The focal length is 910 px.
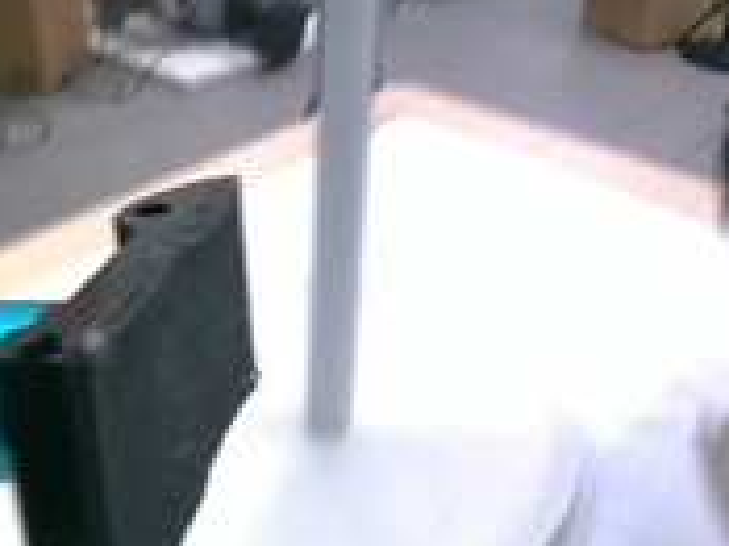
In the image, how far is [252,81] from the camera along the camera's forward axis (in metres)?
2.385

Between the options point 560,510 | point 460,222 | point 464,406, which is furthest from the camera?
point 460,222

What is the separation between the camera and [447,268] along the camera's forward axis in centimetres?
50.1

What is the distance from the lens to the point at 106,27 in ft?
8.223

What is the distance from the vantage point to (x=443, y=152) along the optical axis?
2.059ft

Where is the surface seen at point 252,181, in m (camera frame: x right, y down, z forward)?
(-0.070, -0.059, 0.585)

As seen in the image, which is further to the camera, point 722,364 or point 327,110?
point 722,364

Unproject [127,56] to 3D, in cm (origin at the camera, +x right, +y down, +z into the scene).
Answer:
(-60.5, -56.2, 238.2)

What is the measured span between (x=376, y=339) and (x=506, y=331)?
70mm

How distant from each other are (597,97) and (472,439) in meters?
2.167

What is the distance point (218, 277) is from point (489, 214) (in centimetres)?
46.5

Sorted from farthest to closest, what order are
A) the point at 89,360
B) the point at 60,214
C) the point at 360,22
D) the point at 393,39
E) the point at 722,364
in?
1. the point at 393,39
2. the point at 60,214
3. the point at 722,364
4. the point at 360,22
5. the point at 89,360

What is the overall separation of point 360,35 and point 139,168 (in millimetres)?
1759

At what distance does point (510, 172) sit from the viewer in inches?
23.94

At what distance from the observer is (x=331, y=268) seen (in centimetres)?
33.9

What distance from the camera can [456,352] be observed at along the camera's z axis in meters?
0.421

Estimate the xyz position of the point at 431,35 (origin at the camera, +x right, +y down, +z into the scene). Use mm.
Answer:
(209, -737, 2756)

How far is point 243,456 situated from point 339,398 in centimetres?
4.2

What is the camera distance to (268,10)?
2.362 meters

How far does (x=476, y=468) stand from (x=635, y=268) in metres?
0.198

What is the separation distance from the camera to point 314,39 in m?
2.417

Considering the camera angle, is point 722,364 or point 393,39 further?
point 393,39

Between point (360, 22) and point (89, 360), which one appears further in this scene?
point (360, 22)
